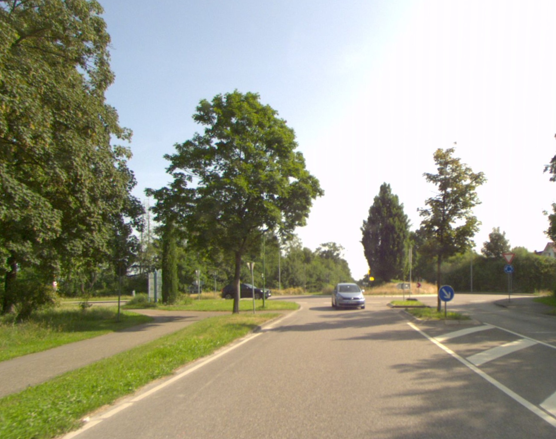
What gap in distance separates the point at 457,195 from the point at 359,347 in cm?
938

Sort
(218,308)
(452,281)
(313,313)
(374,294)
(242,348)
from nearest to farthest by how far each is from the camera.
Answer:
(242,348) < (313,313) < (218,308) < (374,294) < (452,281)

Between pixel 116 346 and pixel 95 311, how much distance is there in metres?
10.3

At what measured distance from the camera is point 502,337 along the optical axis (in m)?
9.99

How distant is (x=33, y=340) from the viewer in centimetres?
1294

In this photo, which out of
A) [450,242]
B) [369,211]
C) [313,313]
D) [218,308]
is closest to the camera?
[450,242]

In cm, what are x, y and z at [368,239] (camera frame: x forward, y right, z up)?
(4170, 995, -216)

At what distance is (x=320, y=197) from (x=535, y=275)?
44.0m

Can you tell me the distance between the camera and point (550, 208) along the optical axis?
27524mm

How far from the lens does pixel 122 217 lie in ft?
51.8

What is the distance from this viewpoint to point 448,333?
35.6ft

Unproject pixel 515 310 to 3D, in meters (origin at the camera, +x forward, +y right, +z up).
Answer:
(19.75, 13.47, -4.99)

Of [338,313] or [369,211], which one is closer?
[338,313]

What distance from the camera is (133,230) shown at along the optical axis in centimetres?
1732

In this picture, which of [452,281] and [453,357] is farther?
[452,281]

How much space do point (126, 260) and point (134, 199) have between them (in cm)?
309

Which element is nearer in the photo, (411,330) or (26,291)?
(411,330)

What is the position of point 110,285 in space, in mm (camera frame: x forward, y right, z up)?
(66272, -25736, -10731)

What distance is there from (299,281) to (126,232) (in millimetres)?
56765

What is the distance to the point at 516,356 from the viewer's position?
719cm

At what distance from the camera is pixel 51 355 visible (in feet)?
36.1

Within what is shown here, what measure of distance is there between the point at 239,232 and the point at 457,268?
48251 millimetres

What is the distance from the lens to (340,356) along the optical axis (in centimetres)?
855
